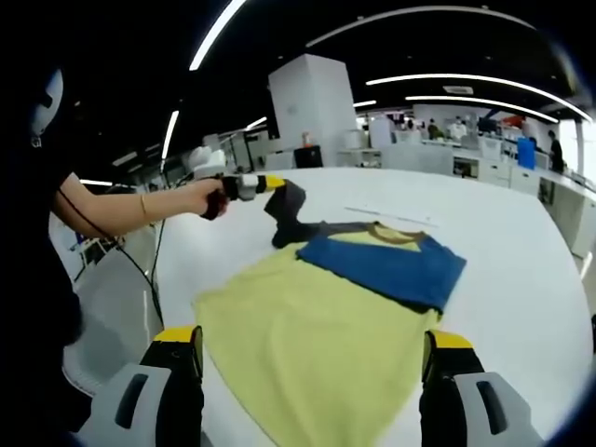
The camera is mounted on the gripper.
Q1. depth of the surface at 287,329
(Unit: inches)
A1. About 9.7 in.

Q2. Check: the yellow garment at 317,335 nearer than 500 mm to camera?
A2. Yep.

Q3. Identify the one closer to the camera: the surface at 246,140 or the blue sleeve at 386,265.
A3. The blue sleeve at 386,265.

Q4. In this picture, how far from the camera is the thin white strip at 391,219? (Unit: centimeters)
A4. About 47.6 cm.

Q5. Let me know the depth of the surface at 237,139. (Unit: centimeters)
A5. About 472.8 cm.

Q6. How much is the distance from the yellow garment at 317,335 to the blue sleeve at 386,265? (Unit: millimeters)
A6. About 167 mm.

